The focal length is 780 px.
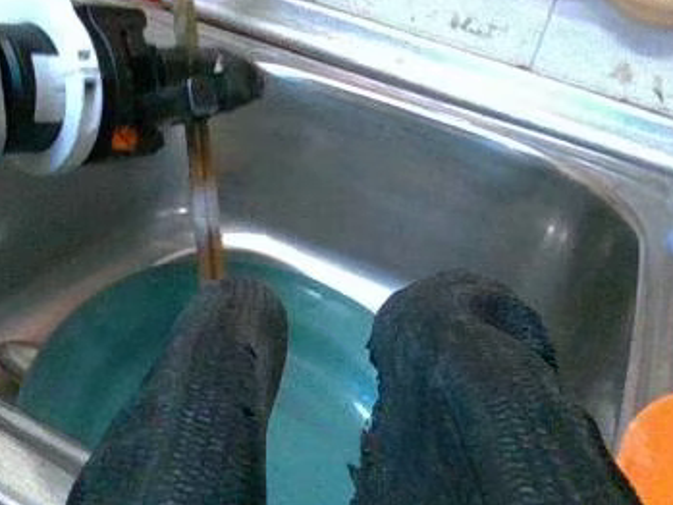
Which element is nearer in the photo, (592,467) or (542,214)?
(592,467)

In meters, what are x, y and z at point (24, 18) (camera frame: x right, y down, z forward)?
(-0.119, -0.089, 0.283)

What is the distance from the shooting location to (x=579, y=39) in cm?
57.3

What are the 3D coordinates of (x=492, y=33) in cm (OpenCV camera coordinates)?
(11.7, -16.7, 59.6)

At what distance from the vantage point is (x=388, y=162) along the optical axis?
55.6 cm

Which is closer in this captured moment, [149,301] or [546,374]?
[546,374]

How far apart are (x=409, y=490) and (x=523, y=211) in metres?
0.451

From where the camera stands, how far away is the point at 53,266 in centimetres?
50.6

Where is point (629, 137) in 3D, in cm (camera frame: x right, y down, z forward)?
(19.9, -7.9, 54.6)

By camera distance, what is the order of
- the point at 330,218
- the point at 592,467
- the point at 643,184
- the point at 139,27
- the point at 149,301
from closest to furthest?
the point at 592,467, the point at 139,27, the point at 149,301, the point at 643,184, the point at 330,218

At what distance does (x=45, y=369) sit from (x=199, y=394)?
331mm

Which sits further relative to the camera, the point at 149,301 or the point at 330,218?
the point at 330,218

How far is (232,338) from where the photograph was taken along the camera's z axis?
83 mm

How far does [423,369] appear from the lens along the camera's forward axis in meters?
0.083

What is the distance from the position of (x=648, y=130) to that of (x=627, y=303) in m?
0.207

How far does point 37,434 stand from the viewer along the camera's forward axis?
0.216 meters

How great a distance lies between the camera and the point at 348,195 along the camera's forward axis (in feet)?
1.881

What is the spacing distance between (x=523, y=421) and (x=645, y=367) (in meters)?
0.284

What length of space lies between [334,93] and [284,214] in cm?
9.9

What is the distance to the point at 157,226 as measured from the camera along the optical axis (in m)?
0.574

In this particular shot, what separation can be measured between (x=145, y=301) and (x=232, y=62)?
156mm

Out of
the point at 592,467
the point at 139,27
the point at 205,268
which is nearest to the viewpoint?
the point at 592,467

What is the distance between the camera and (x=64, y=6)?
0.918 feet
